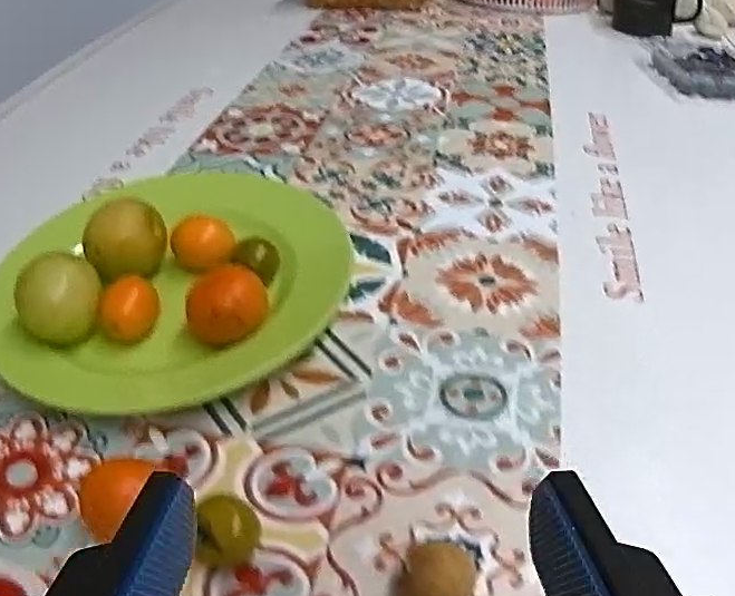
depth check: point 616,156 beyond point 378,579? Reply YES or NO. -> YES
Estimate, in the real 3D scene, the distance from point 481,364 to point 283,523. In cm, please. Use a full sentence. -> distance from point 481,364 to point 283,523 is roughly 13.0 centimeters
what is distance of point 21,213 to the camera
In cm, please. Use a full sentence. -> In this image, the depth of point 21,213 is roughly 48.1 centimeters.
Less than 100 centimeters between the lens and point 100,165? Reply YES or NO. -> YES
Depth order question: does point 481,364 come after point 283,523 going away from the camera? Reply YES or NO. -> YES
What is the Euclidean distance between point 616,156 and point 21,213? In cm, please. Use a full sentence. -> Point 21,213 lies at a distance from point 616,156 of about 47.1 centimeters.
